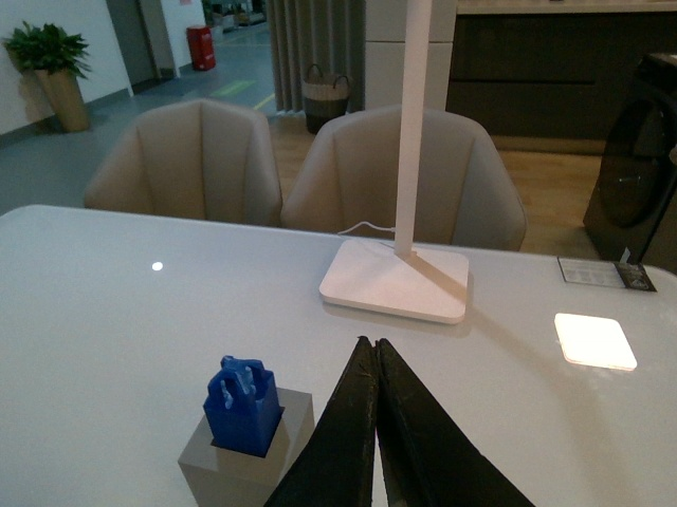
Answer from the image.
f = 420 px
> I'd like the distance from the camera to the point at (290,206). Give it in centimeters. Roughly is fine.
about 85cm
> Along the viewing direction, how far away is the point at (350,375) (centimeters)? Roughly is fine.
about 8cm
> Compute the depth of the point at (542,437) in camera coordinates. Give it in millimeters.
about 449mm
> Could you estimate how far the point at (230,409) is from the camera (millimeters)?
about 308mm
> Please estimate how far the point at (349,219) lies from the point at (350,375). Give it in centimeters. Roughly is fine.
about 83cm
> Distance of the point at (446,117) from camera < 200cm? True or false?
true
